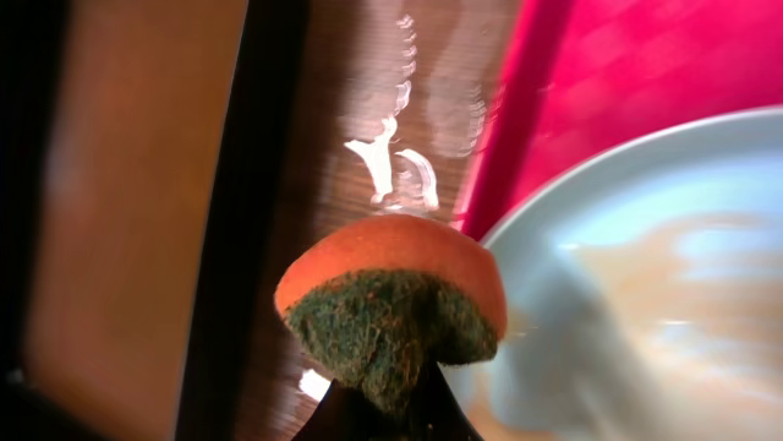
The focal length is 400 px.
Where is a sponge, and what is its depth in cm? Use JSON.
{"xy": [389, 300], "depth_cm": 7.0}
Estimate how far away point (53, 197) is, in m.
0.242
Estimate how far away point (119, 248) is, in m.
0.220
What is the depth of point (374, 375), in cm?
7.2
